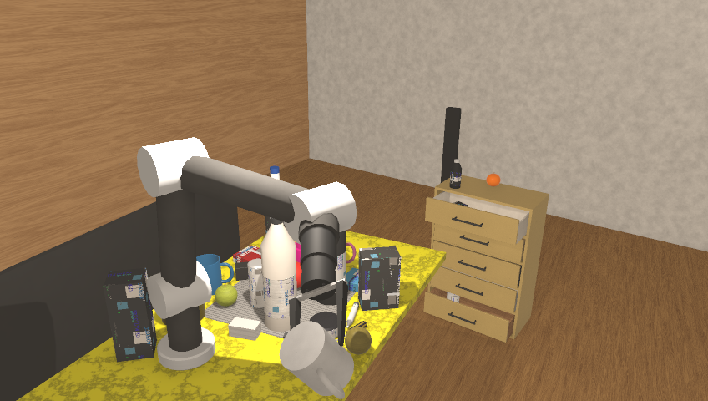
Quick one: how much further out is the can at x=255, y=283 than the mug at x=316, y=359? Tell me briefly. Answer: By about 0.69 m.
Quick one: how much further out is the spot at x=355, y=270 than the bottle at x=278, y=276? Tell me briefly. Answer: By about 0.31 m.
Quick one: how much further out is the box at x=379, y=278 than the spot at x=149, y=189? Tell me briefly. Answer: By about 0.39 m.
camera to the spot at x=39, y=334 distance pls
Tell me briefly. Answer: I'd say 1.52 m.
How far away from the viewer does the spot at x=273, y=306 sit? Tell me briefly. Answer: 1.41 m.
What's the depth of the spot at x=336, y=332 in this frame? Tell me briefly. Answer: The spot at x=336, y=332 sits about 1.41 m away.
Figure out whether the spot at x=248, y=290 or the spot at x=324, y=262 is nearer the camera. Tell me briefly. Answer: The spot at x=324, y=262 is closest.
